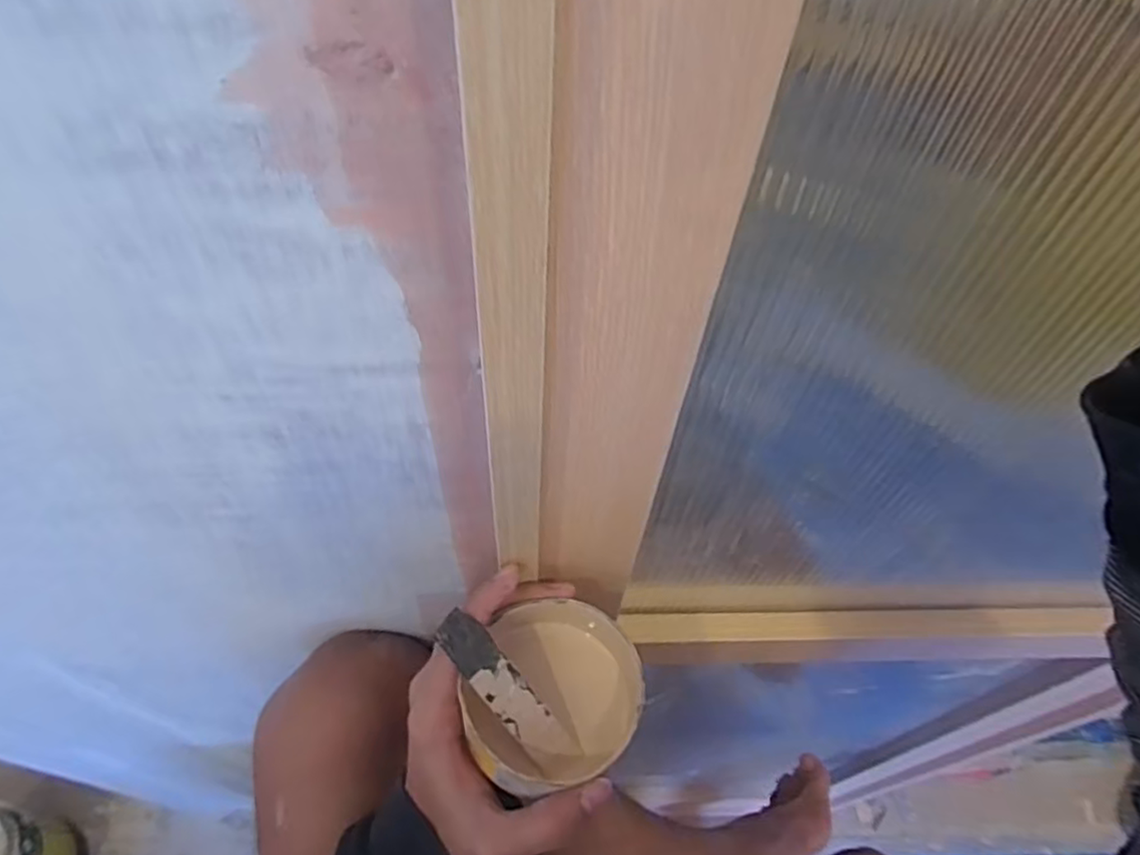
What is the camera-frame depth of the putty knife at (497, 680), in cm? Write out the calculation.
Edge pixels: (446, 616), (554, 756)
Physical size parallel to the image plane ≈ 8.3 cm
Size in pixels = √((554 - 446)² + (756 - 616)²) = 177 px
Focal length ≈ 660 px
Depth = focal length · physical size / size in pixels = 660 · 8.3 / 177 = 30.9 cm
